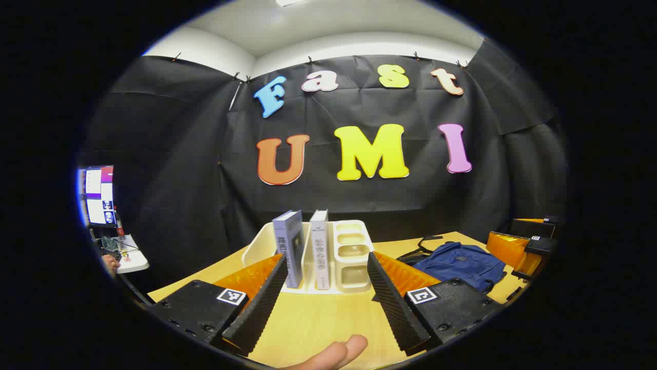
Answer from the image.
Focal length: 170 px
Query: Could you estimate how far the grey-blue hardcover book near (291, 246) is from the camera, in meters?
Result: 0.376
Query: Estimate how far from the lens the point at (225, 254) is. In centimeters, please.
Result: 77.1
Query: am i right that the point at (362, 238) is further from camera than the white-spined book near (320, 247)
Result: yes
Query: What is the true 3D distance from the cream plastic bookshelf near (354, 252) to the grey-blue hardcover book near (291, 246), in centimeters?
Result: 16.5
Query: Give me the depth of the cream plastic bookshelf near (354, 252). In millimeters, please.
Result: 395
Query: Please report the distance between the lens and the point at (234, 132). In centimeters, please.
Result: 83.9
